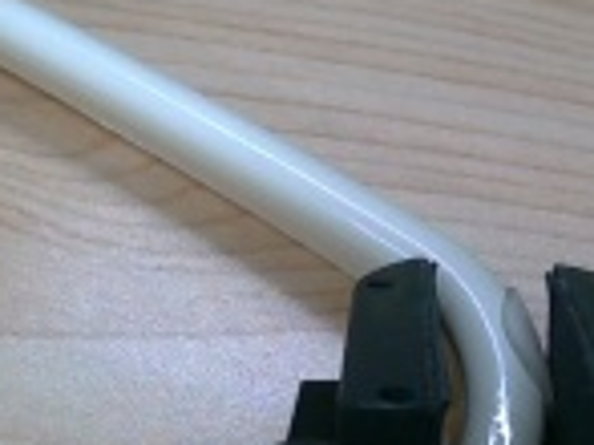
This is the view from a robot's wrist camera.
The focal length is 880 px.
Which is nearer in depth, the surface at 220,34 or the surface at 119,277?
=> surface at 119,277
quick q: the surface at 353,192 farther from cam than the surface at 511,91?
=> no
distance from camera to the surface at 329,95, in cm? Just the number.
=> 14.9
How far off is the surface at 353,192 from the surface at 511,91, in cm? Just the number.
=> 5.3
What's the z-distance of the surface at 123,394 from the camera, in cm? Just the number.
=> 12.1
Is the gap between the camera and the surface at 426,127 smaller than 30 centimetres?
=> yes
Report the point-to-point distance between the surface at 329,95 and the surface at 119,277. Use cm. Just the number.
=> 4.6
